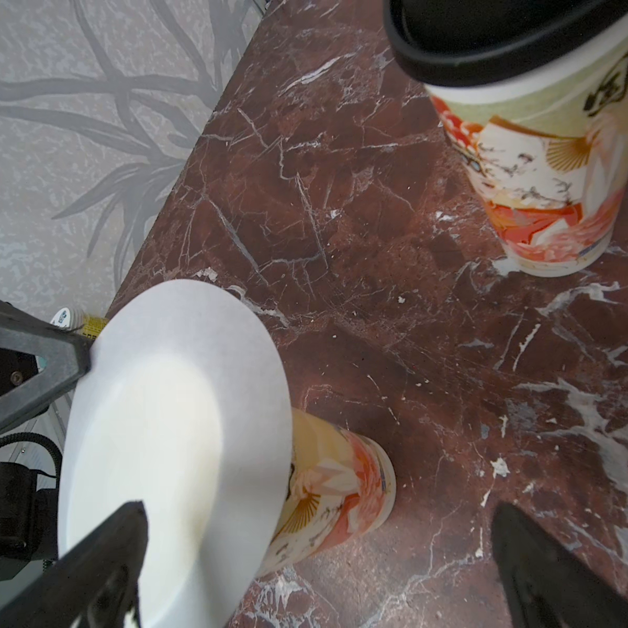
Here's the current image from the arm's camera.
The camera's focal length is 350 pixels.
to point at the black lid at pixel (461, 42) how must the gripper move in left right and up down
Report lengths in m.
Shift it 0.043 metres right and 0.109 metres up.
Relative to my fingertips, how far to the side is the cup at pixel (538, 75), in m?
0.064 metres right, more or less.
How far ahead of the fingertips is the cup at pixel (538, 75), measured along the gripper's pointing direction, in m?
0.059 metres.
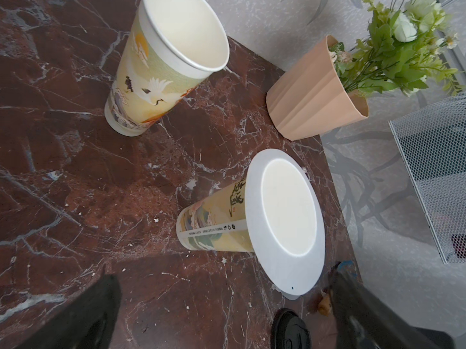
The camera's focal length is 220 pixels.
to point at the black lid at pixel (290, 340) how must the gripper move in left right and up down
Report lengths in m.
Shift it 0.111 metres right and 0.321 metres down.
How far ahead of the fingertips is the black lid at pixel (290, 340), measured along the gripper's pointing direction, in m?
0.133 metres.
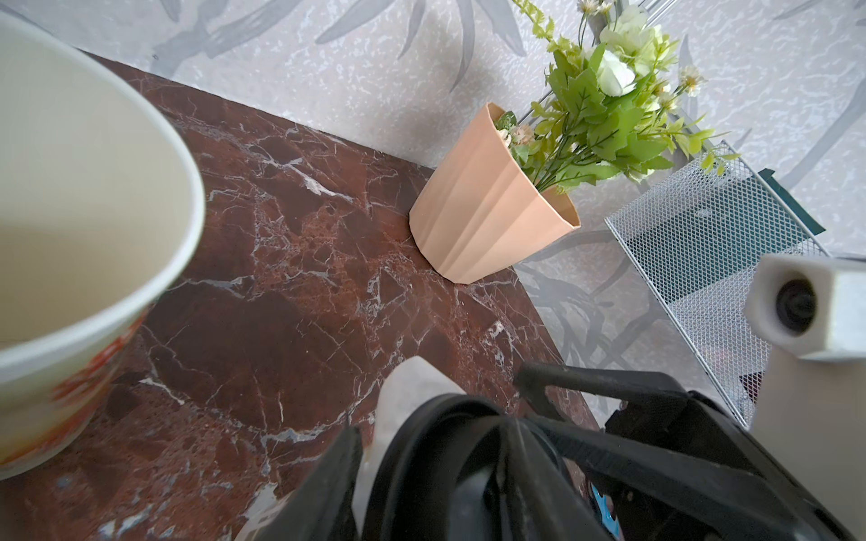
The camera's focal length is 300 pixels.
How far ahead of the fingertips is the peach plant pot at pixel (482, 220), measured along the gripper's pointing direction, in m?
0.294 metres.
